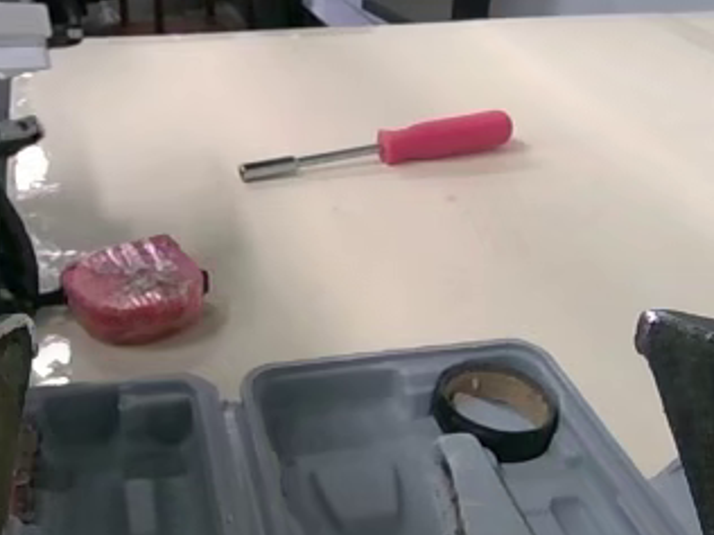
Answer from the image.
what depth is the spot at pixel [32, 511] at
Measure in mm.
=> roughly 271 millimetres
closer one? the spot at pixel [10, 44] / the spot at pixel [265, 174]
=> the spot at pixel [10, 44]
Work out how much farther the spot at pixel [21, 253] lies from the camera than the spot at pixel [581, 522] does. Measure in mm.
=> roughly 86 millimetres
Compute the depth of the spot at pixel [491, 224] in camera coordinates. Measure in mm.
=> roughly 470 millimetres
